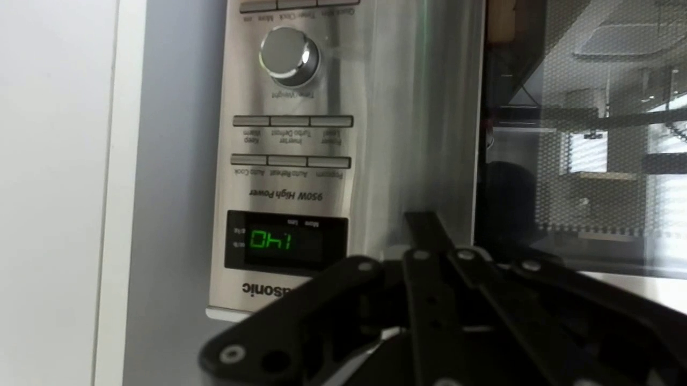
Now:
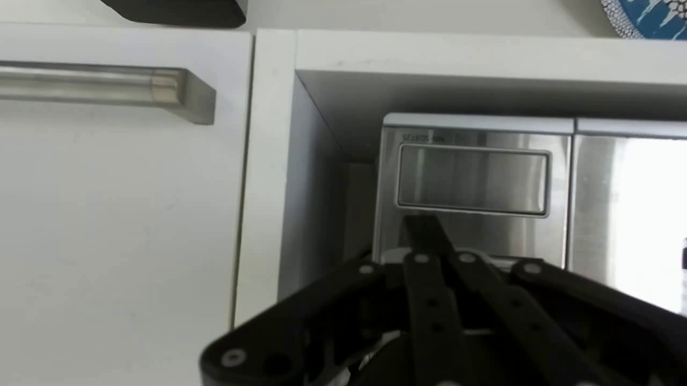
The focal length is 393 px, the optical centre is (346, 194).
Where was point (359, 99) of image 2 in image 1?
out of view
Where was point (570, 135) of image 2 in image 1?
out of view
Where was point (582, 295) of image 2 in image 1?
on the gripper
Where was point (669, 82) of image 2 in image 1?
out of view
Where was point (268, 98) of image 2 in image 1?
out of view
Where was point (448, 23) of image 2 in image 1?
out of view
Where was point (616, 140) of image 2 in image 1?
out of view
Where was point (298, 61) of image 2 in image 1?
out of view
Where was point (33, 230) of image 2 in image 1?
out of view
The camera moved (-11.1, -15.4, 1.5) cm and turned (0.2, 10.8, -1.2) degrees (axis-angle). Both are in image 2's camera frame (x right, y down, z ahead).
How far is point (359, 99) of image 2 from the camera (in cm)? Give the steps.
Same point in image 1: out of view, so can't triangulate
Depth by eye ≈ 21.4 cm
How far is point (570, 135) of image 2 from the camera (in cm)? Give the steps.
Same point in image 1: out of view, so can't triangulate
Depth by eye ≈ 17.9 cm
